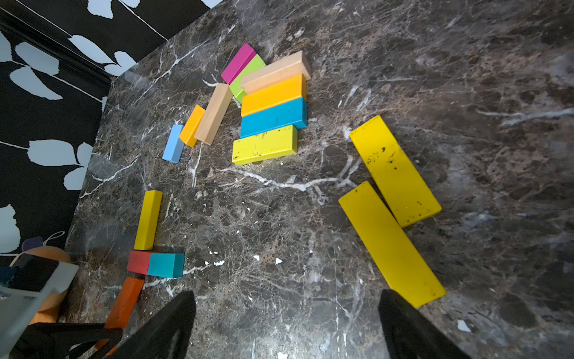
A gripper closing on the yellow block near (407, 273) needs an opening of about 3.0 cm.
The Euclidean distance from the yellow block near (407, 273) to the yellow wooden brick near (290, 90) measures 20.7 cm.
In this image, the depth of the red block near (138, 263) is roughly 31.2 cm.
